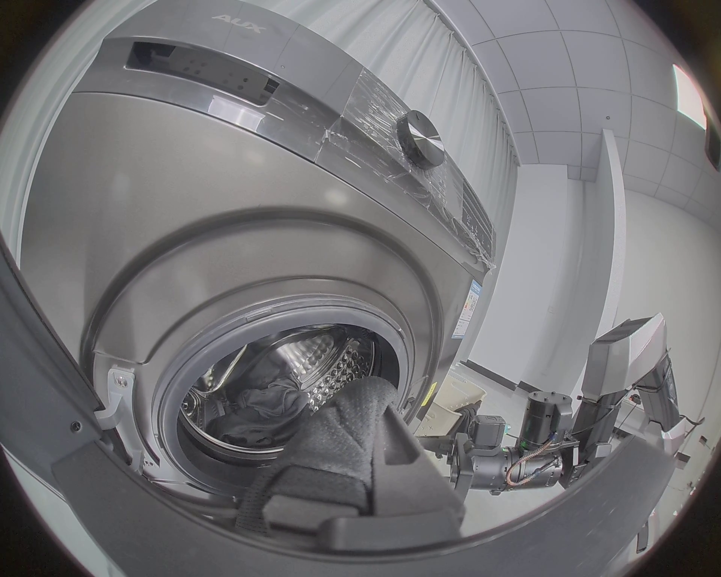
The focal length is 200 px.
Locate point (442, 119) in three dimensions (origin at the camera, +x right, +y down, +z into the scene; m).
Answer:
(0.500, -1.026, 0.897)

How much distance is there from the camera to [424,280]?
22.7 cm

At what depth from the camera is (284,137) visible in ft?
0.325

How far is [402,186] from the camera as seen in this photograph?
160 mm

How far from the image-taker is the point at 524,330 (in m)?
1.760

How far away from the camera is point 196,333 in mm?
109

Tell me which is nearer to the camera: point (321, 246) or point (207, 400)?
point (321, 246)

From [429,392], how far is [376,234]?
1.046 ft

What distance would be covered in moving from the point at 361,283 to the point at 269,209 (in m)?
0.103

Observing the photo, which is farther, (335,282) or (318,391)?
(318,391)

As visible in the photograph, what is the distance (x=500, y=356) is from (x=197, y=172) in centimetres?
265.2

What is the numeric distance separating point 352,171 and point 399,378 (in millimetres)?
259

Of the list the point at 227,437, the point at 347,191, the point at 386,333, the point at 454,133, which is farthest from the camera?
the point at 454,133

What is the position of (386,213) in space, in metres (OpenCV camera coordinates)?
(0.022, -0.065, 0.161)

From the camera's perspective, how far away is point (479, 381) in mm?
1779

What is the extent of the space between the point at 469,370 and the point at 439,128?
242.9 centimetres

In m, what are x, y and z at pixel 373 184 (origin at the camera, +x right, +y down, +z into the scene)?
(0.010, -0.083, 0.144)

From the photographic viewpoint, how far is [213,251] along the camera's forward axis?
0.343ft

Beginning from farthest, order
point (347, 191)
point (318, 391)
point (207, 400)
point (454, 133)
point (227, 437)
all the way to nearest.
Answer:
1. point (454, 133)
2. point (318, 391)
3. point (207, 400)
4. point (227, 437)
5. point (347, 191)

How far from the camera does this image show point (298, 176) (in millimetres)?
113

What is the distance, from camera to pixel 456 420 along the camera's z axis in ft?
1.634

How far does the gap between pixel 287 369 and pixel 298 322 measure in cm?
44.0

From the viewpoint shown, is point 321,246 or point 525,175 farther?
point 525,175
